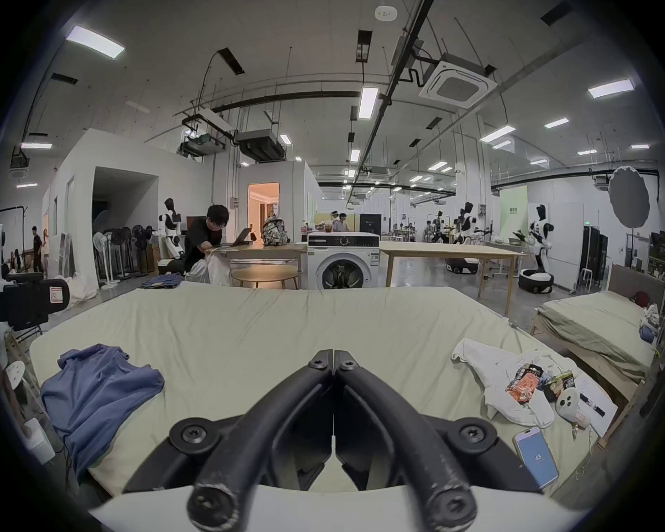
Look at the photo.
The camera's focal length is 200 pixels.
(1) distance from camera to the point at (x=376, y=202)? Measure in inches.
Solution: about 317.6 inches
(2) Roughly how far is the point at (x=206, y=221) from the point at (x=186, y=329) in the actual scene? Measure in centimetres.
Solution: about 145.6 centimetres
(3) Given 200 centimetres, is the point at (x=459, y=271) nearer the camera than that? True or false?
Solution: false
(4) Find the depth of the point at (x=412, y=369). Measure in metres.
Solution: about 0.455 metres
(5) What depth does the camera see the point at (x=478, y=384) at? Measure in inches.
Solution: about 13.8 inches
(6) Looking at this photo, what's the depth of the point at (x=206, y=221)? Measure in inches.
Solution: about 66.2 inches
